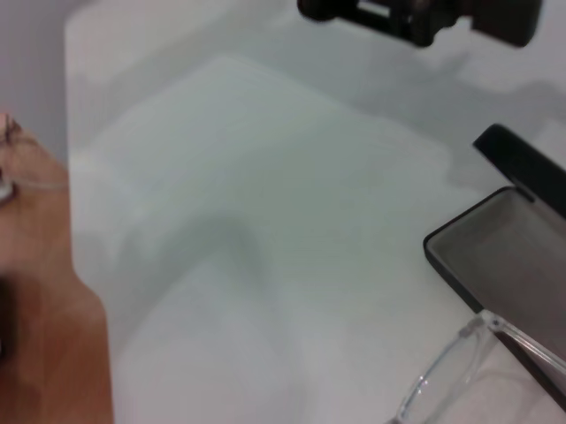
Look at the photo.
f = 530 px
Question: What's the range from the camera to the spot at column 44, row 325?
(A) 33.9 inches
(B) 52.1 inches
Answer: (B) 52.1 inches

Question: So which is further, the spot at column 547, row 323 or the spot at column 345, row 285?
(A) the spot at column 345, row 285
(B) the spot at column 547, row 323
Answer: (A) the spot at column 345, row 285

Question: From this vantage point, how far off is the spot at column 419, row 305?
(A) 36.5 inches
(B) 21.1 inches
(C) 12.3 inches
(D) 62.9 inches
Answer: (C) 12.3 inches

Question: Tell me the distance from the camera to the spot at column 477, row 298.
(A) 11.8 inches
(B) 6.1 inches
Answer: (A) 11.8 inches

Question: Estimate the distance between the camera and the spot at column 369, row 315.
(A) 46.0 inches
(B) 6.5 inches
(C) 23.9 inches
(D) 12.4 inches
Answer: (D) 12.4 inches

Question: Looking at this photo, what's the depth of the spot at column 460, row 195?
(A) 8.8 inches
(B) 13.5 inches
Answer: (B) 13.5 inches

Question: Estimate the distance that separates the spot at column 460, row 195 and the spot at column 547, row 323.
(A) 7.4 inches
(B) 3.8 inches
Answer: (B) 3.8 inches

